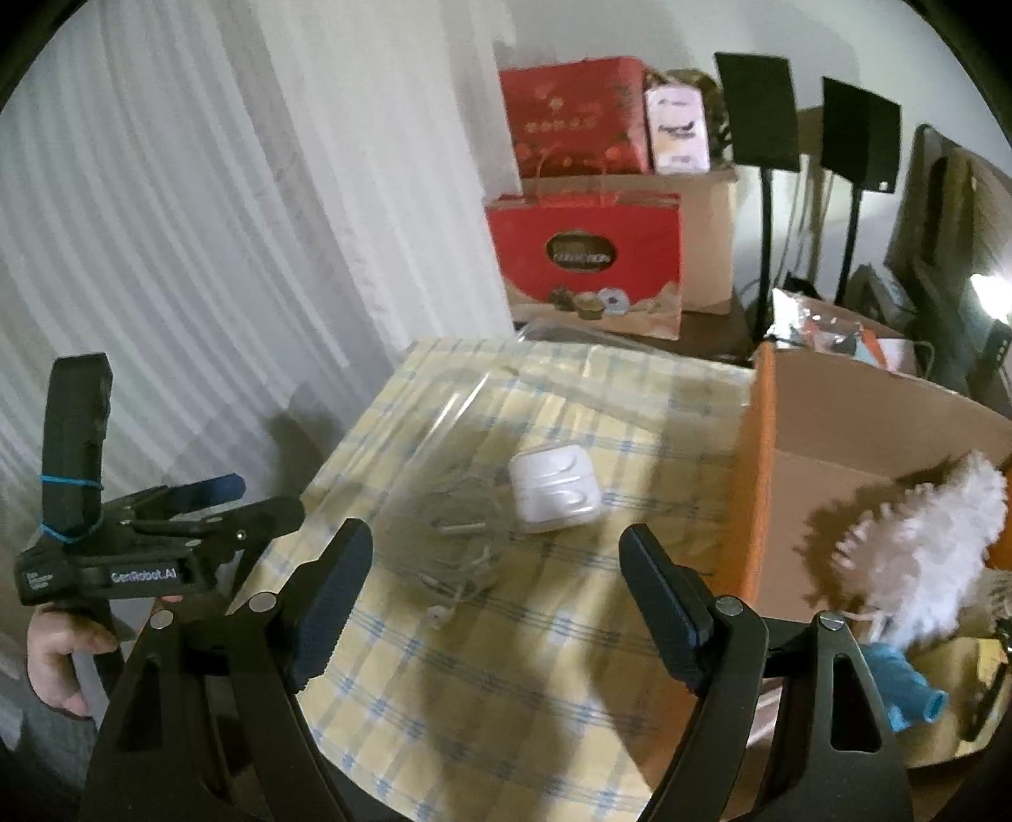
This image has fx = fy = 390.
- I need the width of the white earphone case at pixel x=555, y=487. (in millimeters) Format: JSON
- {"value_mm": 58}
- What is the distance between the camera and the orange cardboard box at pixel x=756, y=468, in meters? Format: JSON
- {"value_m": 0.153}
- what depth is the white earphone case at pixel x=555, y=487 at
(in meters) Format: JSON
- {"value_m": 0.257}
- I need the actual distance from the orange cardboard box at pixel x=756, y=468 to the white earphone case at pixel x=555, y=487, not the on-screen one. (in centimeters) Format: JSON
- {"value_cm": 13.5}
